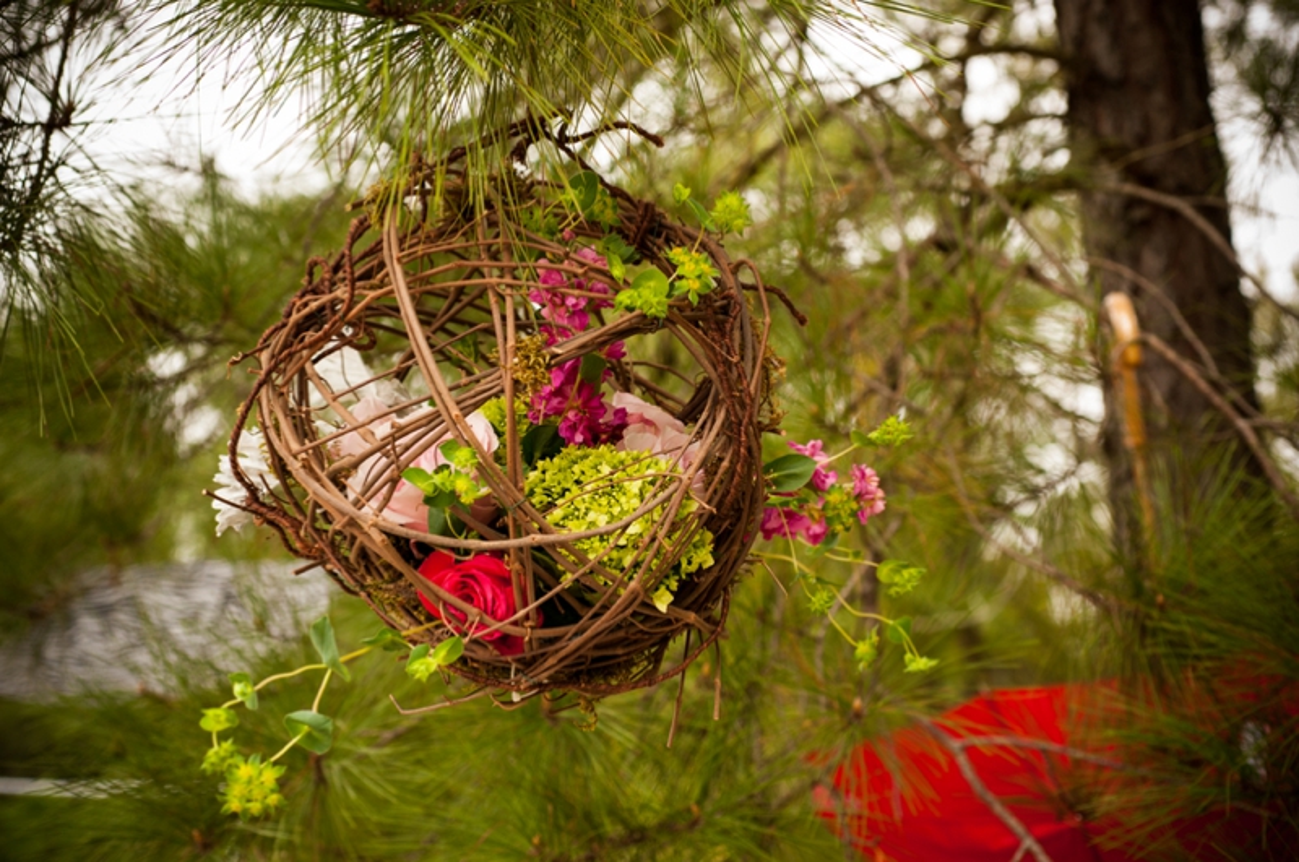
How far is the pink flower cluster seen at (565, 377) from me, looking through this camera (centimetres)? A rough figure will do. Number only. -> 77
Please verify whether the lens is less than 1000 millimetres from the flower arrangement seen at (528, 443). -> Yes
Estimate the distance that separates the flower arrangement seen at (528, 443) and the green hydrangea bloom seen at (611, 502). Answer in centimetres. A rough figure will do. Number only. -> 10
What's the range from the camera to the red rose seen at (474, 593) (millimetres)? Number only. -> 703
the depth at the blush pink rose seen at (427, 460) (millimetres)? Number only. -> 745
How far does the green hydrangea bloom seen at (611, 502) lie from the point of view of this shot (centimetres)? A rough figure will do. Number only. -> 70
